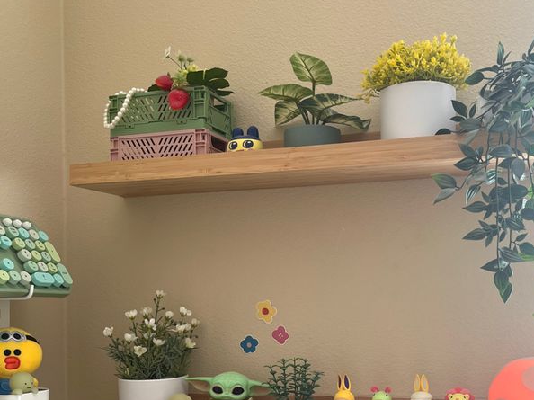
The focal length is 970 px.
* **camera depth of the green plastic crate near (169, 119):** 1.24 m.
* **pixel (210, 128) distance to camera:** 1.24 m.
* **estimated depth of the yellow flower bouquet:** 1.13 m.
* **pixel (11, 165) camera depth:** 1.29 m.
